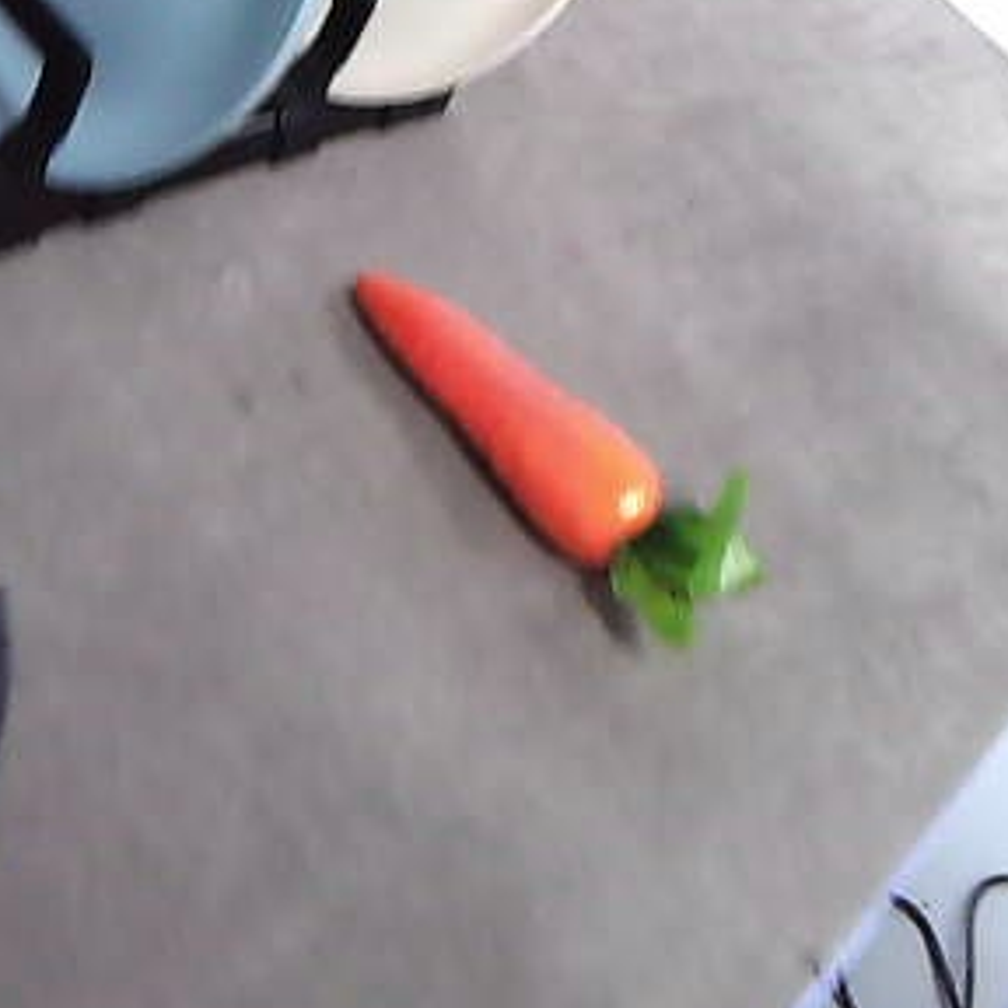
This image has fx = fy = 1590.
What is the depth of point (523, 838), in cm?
47.5
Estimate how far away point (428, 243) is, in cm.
64.0
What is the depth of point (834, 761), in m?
0.551
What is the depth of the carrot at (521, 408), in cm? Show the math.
Physical size: about 18.2 cm
Endpoints: (360, 276), (741, 589)
Size in the image = sqrt((741 - 360)^2 + (589 - 276)^2) = 493 px
Depth = focal length * physical size / size in the image = 1590 * 18.2 / 493 = 58.7 cm
